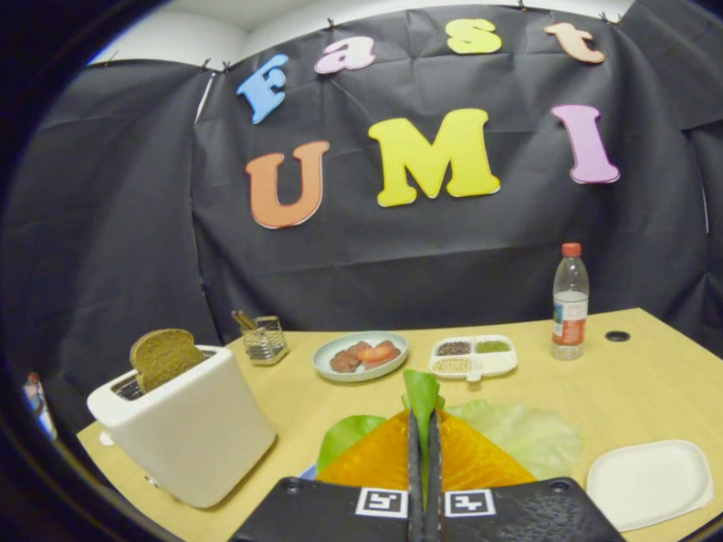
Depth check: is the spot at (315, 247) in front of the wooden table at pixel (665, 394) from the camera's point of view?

no

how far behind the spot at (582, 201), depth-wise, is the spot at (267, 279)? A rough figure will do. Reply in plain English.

Approximately 0.35 m.

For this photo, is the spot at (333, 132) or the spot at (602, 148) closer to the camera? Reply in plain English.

The spot at (602, 148), by the look of it.

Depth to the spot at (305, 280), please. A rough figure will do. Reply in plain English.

It's about 0.92 m away.

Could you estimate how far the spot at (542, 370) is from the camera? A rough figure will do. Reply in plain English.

Somewhere near 0.39 m.

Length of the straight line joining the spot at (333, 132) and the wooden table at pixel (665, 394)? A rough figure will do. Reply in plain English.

It's about 1.09 m.

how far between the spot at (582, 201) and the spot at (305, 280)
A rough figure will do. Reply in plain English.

Close to 0.87 m.

